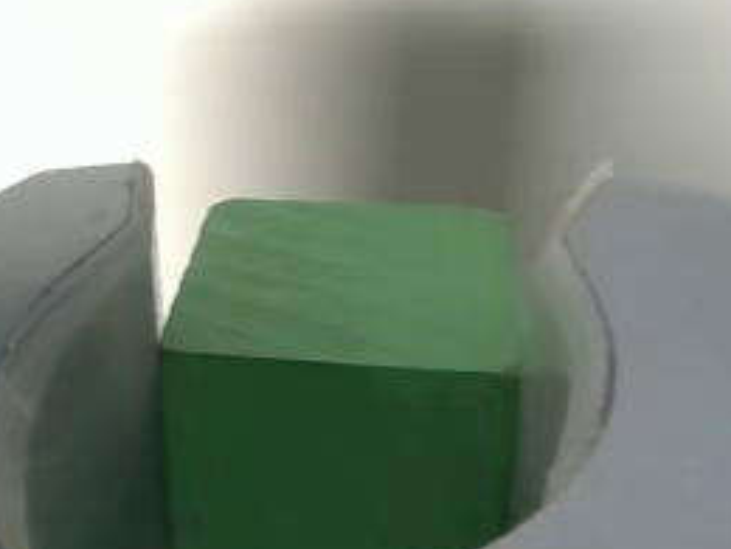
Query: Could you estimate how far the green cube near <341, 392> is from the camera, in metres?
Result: 0.114 m
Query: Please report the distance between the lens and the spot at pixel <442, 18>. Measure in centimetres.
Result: 23.1 cm
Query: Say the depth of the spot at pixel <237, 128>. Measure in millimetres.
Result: 244 mm
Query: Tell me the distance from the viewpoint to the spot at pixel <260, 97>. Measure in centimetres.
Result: 24.0 cm
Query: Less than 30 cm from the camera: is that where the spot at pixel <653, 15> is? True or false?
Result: True
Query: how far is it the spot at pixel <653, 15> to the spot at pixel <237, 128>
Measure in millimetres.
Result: 87 mm
